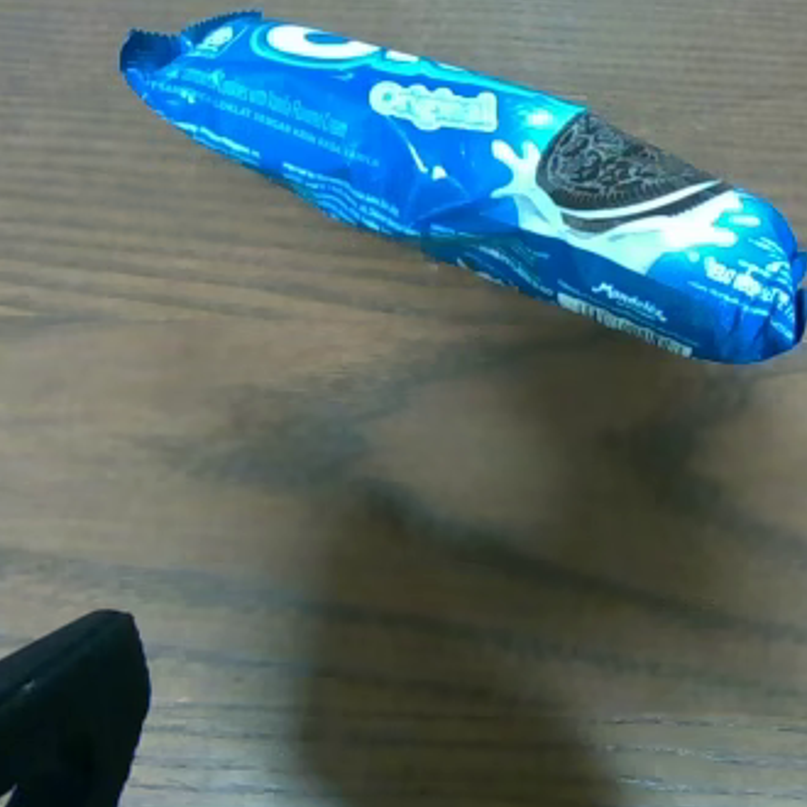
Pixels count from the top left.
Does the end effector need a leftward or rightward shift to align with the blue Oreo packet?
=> left
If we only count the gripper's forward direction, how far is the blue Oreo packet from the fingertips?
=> around 12.7 cm
